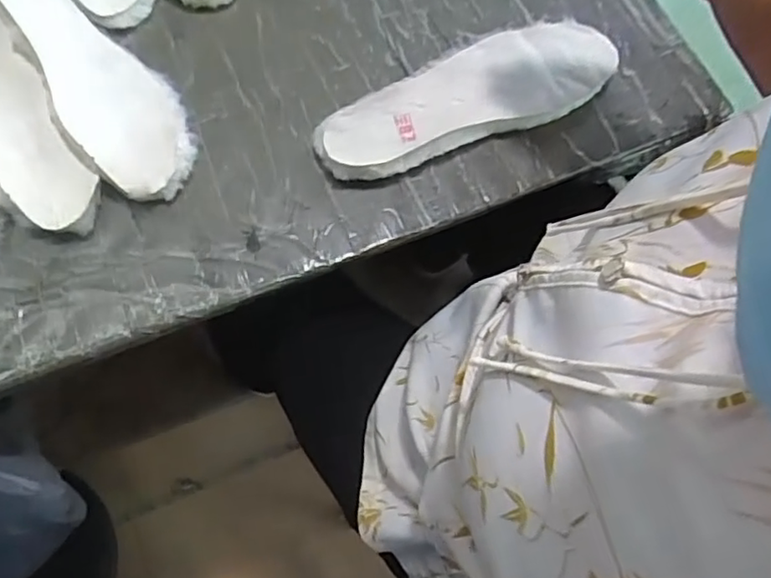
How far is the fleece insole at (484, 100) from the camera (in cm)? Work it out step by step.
Edges: (313, 150), (614, 46)
Actual size ≈ 28.1 cm
Size in the image = √((614 - 313)² + (150 - 46)²) = 318 px
Focal length ≈ 620 px
Distance from the camera = focal length · actual size / size in the image = 620 · 28.1 / 318 = 54.8 cm
